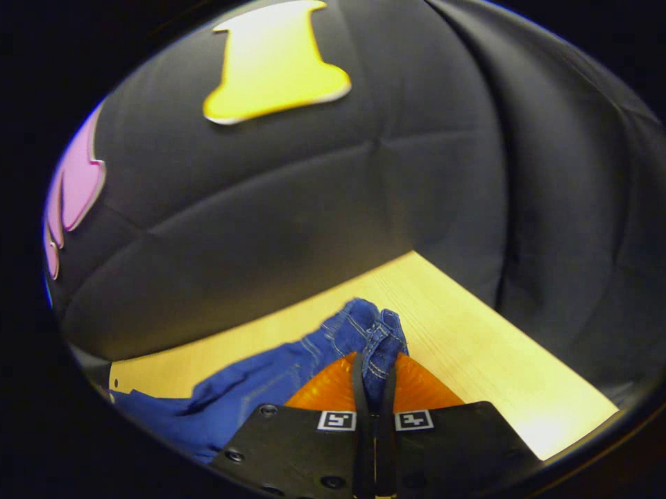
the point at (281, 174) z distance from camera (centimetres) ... 20.9
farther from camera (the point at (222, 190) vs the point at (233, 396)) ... point at (222, 190)
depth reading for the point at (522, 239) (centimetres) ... 42.0
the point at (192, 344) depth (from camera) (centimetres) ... 29.6
